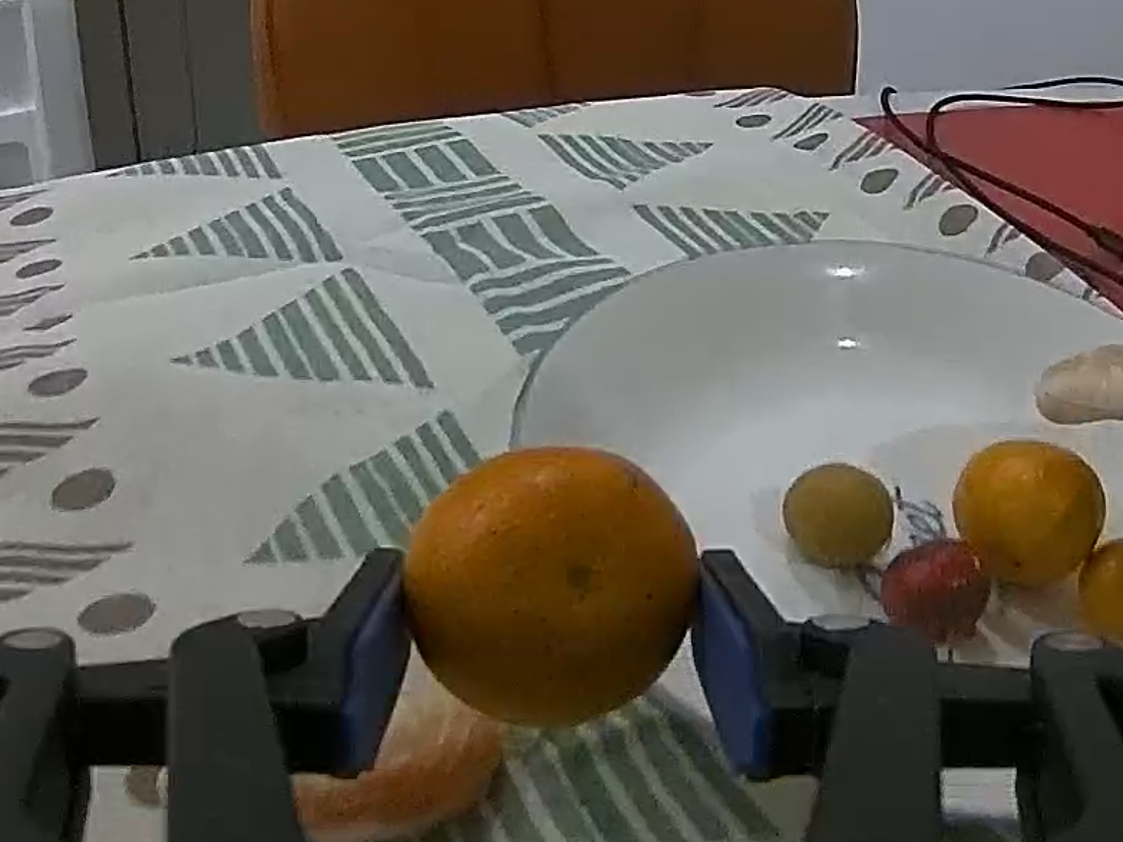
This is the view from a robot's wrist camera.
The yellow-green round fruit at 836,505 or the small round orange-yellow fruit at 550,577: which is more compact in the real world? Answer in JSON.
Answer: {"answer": "yellow-green round fruit"}
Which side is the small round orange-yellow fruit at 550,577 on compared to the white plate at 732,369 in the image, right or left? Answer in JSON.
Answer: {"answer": "left"}
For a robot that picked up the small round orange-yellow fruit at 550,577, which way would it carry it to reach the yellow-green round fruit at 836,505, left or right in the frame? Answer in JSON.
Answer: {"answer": "right"}
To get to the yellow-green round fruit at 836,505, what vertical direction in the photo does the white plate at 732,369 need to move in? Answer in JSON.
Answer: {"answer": "down"}
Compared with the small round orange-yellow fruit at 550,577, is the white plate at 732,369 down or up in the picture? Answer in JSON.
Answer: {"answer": "up"}
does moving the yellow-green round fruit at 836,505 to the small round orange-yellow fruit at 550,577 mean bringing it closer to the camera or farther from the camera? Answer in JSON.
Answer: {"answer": "closer"}
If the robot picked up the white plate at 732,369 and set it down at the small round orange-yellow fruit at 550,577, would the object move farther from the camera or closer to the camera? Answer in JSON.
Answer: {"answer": "closer"}
